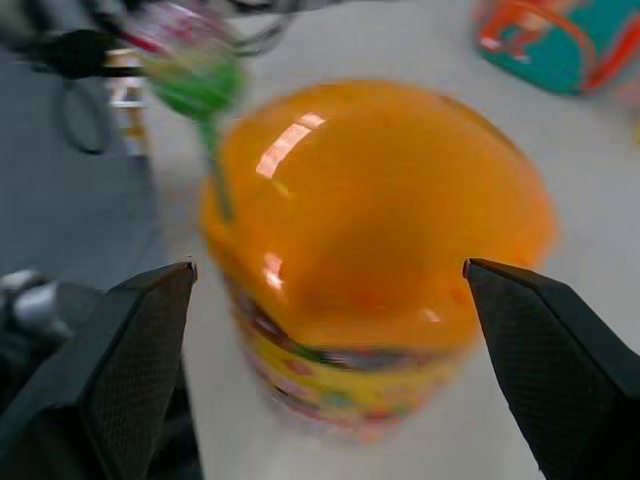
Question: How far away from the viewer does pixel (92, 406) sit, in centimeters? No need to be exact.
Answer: 6

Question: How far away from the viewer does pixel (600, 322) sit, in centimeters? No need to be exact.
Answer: 7

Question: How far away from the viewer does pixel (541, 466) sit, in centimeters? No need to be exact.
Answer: 7

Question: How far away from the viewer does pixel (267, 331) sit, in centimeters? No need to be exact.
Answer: 15

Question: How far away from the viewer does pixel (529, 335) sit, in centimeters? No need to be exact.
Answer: 8

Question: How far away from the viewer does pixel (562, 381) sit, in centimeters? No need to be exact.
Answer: 7

